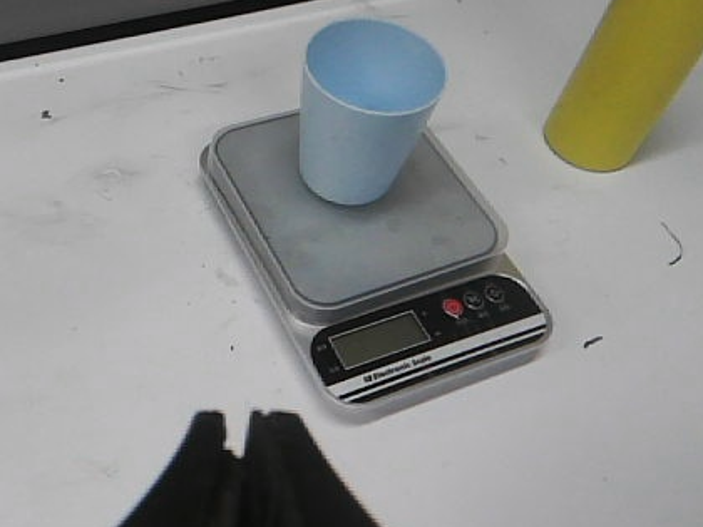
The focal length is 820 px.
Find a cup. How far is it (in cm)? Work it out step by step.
Pixel: (375, 77)
Edges: (315, 192), (396, 23)
Span in the image = sqrt((396 - 315)^2 + (192 - 23)^2) = 187 px
True span ≈ 10.0 cm
Distance from the camera = focal length * true span / span in the image = 820 * 10.0 / 187 = 43.9 cm
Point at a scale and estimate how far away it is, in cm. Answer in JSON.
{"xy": [397, 291], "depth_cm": 45.4}
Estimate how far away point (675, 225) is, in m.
0.551
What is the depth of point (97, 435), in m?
0.418
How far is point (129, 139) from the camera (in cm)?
54.1
